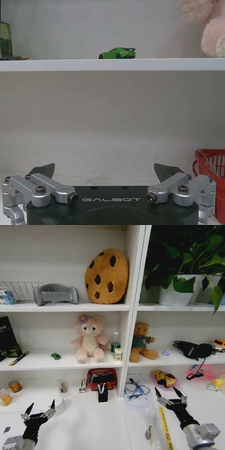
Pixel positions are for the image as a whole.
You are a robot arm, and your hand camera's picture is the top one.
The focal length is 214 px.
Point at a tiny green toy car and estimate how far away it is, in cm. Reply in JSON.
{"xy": [117, 53], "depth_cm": 41.3}
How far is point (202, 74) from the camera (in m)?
0.55
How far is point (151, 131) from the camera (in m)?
0.60
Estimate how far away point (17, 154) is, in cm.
67.9
